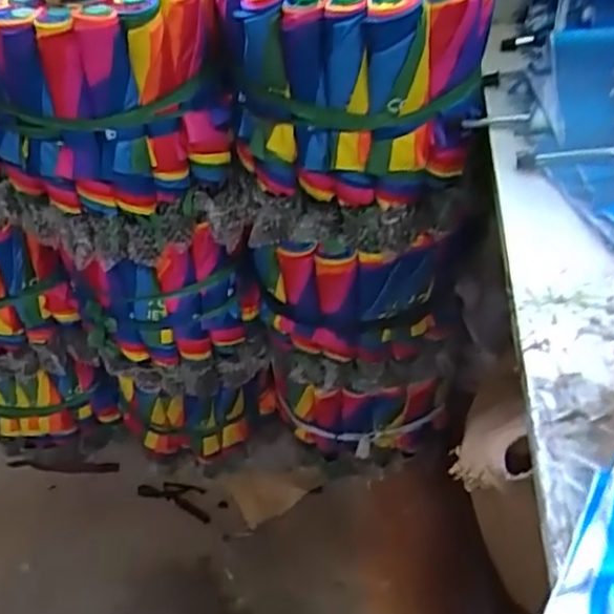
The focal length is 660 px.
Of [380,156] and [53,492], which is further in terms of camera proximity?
[53,492]

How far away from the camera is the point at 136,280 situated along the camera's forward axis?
2.848 feet

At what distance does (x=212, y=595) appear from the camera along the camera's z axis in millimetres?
1144

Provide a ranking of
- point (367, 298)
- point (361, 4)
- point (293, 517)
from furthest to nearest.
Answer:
point (293, 517) → point (367, 298) → point (361, 4)

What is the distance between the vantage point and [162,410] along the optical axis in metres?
1.106

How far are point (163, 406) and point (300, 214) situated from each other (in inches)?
17.98

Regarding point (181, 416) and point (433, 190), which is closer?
point (433, 190)

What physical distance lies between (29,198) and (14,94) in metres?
0.131

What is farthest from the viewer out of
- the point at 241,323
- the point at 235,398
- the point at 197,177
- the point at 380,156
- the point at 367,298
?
the point at 235,398

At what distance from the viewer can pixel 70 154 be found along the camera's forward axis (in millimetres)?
714

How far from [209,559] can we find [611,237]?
0.916m

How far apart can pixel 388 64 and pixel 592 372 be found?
326 mm

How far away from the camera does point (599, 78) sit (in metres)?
0.611

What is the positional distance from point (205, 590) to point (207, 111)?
2.710 feet

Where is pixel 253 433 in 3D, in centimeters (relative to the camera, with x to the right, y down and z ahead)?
(-10.0, 23.7, 124.3)

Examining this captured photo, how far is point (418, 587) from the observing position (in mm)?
1107

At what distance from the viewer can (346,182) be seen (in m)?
0.732

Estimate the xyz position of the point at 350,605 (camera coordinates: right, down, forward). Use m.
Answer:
(0.071, 0.496, 1.119)

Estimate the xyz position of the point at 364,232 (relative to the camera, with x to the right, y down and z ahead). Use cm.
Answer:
(6.7, -8.7, 77.7)

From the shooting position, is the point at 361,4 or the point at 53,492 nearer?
the point at 361,4

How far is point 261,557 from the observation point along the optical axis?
118.6cm

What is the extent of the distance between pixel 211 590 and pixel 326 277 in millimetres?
642

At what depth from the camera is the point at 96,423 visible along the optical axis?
4.174 ft
